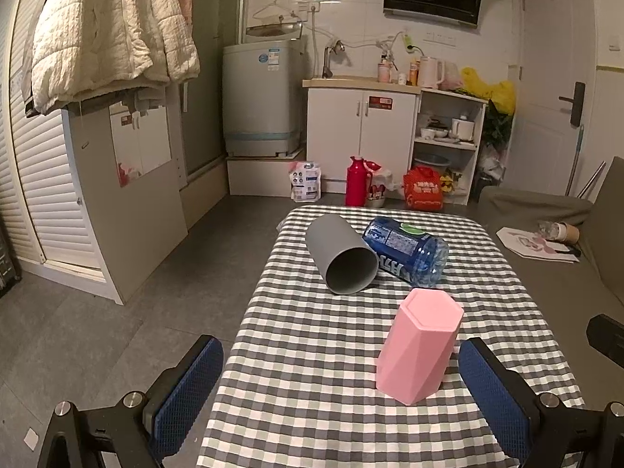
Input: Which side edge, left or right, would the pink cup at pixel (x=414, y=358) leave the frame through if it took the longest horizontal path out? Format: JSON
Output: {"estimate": "left"}
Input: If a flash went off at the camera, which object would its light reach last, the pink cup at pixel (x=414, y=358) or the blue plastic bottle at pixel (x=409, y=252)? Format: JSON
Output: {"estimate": "the blue plastic bottle"}
